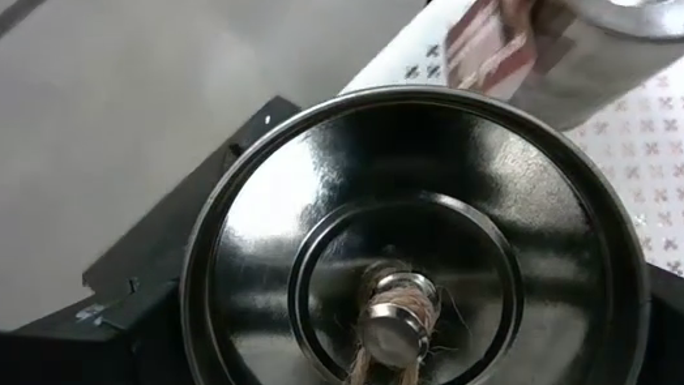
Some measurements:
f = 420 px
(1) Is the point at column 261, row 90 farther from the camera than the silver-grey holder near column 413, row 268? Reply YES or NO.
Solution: YES
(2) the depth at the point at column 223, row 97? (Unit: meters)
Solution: 1.262 m
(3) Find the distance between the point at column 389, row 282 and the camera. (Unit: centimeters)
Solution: 8.1 cm
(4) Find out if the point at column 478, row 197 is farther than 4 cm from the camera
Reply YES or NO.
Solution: YES
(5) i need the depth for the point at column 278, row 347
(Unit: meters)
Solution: 0.090 m
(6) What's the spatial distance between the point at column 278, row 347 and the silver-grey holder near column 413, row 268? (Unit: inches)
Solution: 1.3 in
